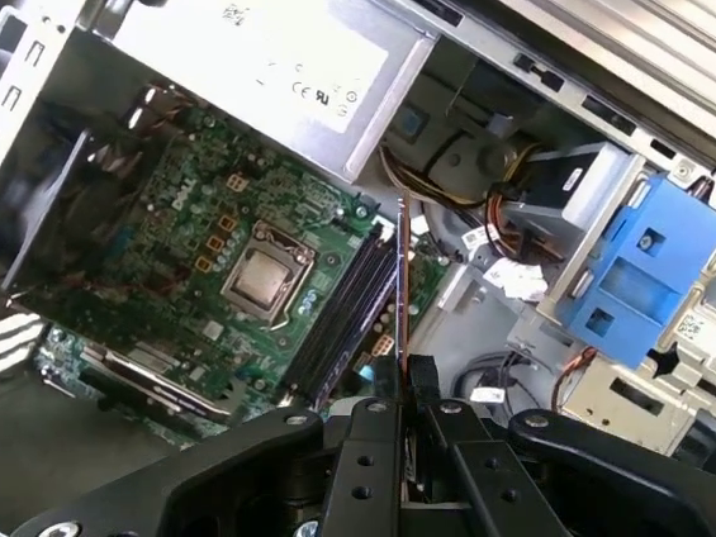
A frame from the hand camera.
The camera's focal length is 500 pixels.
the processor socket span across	4.9cm
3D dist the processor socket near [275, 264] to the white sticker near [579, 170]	22.6cm
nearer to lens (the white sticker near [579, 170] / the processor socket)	The white sticker
